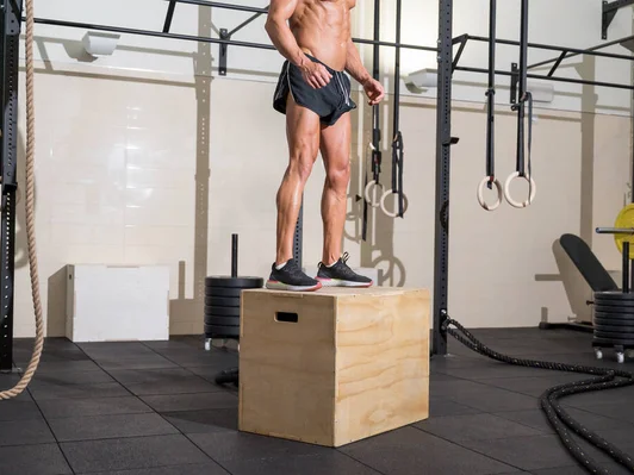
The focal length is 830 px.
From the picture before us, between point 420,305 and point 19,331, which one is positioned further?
point 19,331

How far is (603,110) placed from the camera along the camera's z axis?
7976 millimetres

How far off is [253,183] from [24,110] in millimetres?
1821

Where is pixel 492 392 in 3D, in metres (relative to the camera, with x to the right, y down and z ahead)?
(0.89, 0.78, 4.16)

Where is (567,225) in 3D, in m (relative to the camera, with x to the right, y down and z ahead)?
(2.39, -0.11, 7.84)

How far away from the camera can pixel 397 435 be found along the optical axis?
322cm

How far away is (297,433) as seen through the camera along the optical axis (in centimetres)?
310

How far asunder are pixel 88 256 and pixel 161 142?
105 cm

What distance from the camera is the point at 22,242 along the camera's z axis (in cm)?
612

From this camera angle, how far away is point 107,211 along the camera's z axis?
20.8 feet

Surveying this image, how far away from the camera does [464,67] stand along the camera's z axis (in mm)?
7006

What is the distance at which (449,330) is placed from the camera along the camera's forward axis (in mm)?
5564

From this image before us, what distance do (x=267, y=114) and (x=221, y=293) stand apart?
183cm

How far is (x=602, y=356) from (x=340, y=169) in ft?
9.79

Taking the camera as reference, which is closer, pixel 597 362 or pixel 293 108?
pixel 293 108

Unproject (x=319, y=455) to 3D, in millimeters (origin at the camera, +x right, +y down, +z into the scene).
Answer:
(10, 757, 2869)

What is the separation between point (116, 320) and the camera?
19.7 ft

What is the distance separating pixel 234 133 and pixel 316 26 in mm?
3333

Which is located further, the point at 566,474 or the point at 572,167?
the point at 572,167

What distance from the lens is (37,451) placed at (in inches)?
111

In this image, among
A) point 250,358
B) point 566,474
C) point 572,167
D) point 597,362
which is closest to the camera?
point 566,474

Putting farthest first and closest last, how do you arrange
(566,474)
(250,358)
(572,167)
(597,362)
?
(572,167), (597,362), (250,358), (566,474)

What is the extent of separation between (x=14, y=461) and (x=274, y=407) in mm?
948
